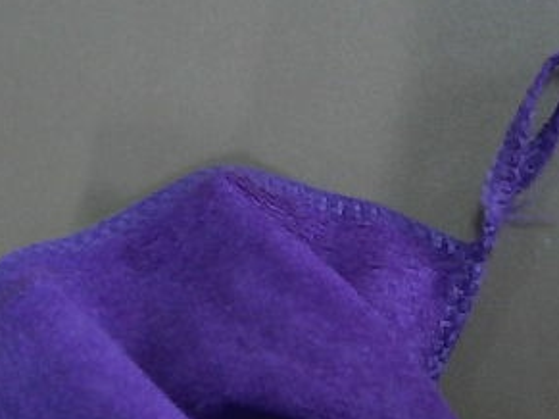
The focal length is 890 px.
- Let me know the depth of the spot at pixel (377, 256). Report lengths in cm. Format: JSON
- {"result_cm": 19.9}
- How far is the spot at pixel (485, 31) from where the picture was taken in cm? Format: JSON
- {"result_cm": 20.1}
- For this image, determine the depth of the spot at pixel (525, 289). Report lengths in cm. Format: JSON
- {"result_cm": 19.7}
